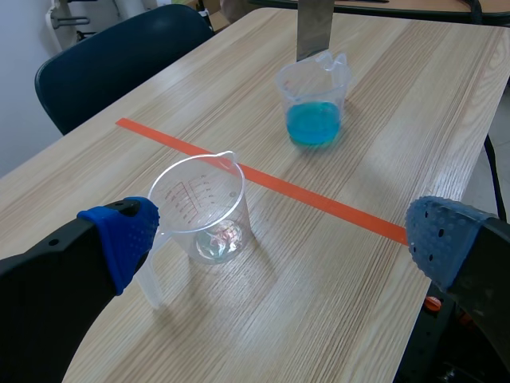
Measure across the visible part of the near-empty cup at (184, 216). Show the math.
True span ≈ 10.8 cm
Edges: (159, 176), (214, 263)
Span in pixels = √((214 − 159)² + (263 − 176)²) = 103 px
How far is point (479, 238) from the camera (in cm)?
8.0
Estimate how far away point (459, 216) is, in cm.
8.6
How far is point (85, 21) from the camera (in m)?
1.948
